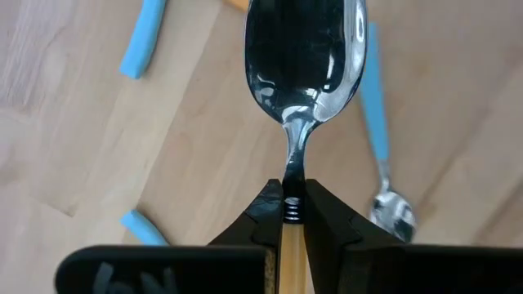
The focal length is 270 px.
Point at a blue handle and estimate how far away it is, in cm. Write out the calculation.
Location: (136, 57)
Edges: (133, 33), (155, 41)
Apparent size = sqrt((155 - 133)^2 + (41 - 33)^2) = 23 px
Physical size: about 1.5 cm
Distance = focal length * physical size / apparent size = 270 * 1.5 / 23 = 17.6 cm
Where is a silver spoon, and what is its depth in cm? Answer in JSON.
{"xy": [393, 217], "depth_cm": 18.3}
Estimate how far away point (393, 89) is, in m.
0.175
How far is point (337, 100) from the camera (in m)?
0.096
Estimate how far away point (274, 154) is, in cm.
19.3
